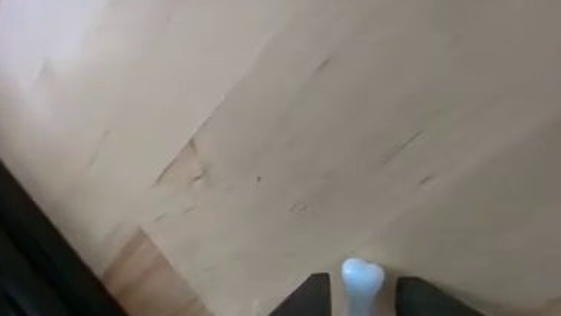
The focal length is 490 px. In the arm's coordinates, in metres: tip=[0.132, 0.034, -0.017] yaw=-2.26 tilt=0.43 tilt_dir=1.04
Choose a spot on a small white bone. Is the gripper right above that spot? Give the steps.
Small white bone: at (355, 307)
Spot straight below the gripper: (369, 295)
Offset right in the picture: about -0.003 m
Offset up in the picture: about -0.004 m
Picture right, in the arm's axes = (cos(yaw), sin(yaw)) = (cos(-2.26), sin(-2.26)) = (-0.636, -0.772)
Picture up, in the arm's axes = (-sin(yaw), cos(yaw)) = (0.772, -0.636)
Move = offset right * picture right + offset up * picture up = -0.003 * (-0.636, -0.772) + (-0.004) * (0.772, -0.636) = (-0.001, 0.005) m
Goal = tip + move = (0.132, 0.034) + (-0.001, 0.005) = (0.131, 0.039) m
Distance to move = sqrt((-0.001)^2 + 0.005^2) = 0.005 m
Lined up (within 0.02 m)? 0.005 < 0.02, so yes
